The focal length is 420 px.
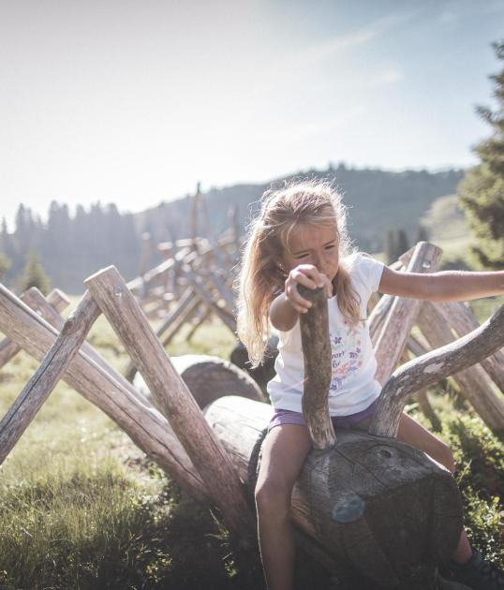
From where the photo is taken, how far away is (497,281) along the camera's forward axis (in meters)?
1.90

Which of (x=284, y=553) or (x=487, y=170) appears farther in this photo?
(x=487, y=170)

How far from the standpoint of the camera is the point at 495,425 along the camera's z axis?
3320 mm

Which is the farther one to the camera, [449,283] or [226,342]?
[226,342]

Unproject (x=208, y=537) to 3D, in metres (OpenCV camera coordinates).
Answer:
(-0.27, 1.50, 2.61)

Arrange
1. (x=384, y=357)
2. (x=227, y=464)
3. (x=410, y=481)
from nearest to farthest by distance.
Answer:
(x=410, y=481) < (x=227, y=464) < (x=384, y=357)

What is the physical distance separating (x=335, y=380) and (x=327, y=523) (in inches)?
26.0

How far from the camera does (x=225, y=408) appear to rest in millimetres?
3123

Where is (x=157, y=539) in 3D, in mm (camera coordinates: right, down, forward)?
(-571, 1485, 2549)

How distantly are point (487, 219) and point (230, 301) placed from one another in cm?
1029

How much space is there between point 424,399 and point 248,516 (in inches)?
84.2

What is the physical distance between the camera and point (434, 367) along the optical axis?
190 centimetres

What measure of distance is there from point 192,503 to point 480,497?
193 cm

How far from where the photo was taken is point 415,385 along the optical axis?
1.89 meters

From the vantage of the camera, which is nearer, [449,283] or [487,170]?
[449,283]

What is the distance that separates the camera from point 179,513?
282 centimetres

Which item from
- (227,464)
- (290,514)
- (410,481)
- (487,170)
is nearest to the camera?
(410,481)

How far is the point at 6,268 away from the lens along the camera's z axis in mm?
19812

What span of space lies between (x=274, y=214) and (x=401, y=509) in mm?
1389

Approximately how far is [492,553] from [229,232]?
15.0 metres

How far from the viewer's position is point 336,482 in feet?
5.75

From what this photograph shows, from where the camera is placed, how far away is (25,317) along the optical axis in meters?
2.48

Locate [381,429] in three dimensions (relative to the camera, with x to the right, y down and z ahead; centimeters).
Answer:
(60, 62, 193)
